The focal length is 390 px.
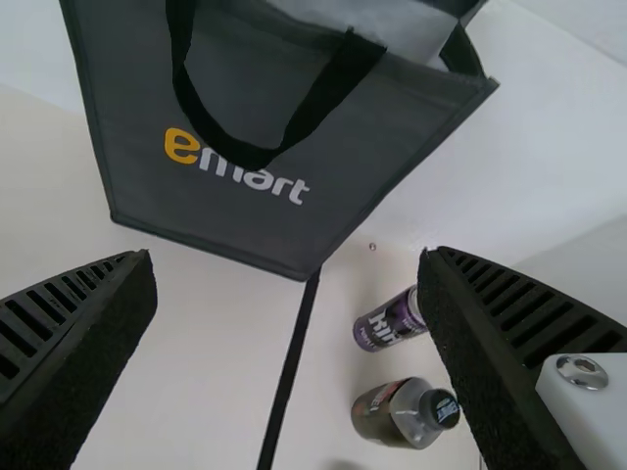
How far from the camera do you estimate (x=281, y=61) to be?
0.26 meters

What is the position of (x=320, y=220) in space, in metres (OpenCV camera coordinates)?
(0.008, -0.016, 0.445)

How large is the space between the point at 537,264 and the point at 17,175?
770 mm

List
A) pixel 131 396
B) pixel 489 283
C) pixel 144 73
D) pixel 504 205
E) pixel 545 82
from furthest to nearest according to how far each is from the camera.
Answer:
pixel 504 205 > pixel 131 396 > pixel 545 82 > pixel 144 73 > pixel 489 283

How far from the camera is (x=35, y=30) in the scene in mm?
470

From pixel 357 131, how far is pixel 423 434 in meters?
0.32

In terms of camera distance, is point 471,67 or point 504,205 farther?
point 504,205

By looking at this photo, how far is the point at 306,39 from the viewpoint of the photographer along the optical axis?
9.35 inches

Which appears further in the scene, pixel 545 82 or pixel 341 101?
pixel 545 82

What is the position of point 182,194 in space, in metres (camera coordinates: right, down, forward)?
(-0.152, -0.046, 0.445)

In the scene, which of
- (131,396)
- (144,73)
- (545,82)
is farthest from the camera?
(131,396)

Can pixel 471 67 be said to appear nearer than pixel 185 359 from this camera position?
Yes

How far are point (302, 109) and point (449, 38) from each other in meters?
0.14

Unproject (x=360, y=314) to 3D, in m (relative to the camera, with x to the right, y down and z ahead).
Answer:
(0.071, 0.125, 0.598)

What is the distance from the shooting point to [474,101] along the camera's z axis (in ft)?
0.86

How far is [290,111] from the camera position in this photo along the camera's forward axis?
11.63 inches

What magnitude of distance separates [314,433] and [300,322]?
5.74 inches

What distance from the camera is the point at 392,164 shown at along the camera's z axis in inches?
13.32

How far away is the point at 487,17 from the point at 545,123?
0.473 feet

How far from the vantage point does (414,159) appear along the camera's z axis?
12.92 inches

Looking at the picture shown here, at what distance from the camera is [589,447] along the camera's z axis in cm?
5.3

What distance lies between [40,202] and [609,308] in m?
0.75

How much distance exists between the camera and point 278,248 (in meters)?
0.52
